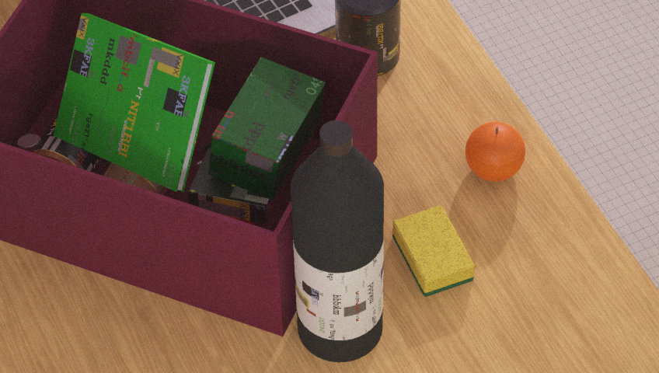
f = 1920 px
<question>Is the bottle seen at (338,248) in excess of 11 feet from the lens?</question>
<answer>No.</answer>
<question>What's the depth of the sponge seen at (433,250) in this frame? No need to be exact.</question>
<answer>It's about 7 feet away.</answer>
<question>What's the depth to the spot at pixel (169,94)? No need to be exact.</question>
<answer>6 feet.</answer>
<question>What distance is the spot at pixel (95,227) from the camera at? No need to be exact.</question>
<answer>It's 6 feet away.</answer>
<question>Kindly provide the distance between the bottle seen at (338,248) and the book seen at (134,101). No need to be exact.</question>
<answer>Approximately 1 foot.</answer>
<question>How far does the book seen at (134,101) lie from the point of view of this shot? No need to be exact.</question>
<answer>Approximately 6 feet.</answer>
